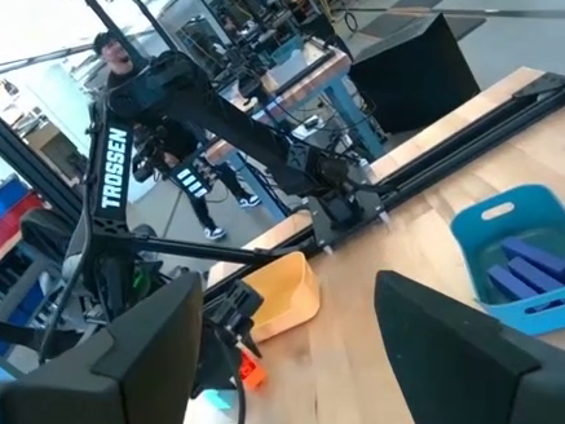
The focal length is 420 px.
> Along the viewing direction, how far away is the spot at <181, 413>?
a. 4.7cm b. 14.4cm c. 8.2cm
c
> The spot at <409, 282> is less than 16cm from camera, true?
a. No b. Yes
b
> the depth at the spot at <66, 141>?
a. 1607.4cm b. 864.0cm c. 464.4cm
c
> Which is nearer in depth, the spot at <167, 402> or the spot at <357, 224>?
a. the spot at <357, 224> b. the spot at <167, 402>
b
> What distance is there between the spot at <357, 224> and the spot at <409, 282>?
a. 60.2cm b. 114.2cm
a
